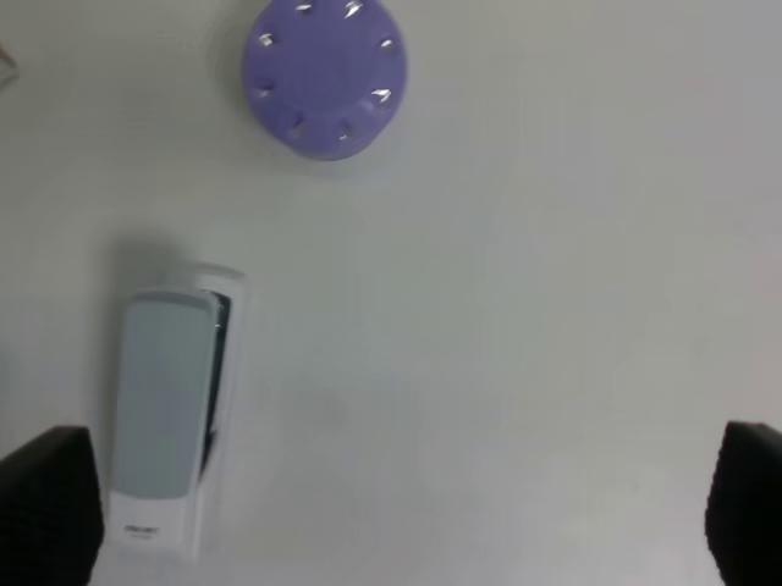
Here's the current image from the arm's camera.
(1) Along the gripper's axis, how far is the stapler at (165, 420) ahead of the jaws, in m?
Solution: Roughly 0.179 meters ahead of the tips.
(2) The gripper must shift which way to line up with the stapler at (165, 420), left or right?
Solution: My answer: left.
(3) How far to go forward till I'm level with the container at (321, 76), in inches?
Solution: The container at (321, 76): 10.0 inches.
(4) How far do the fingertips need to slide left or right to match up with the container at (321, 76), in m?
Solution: 0.027 meters to the left, more or less.
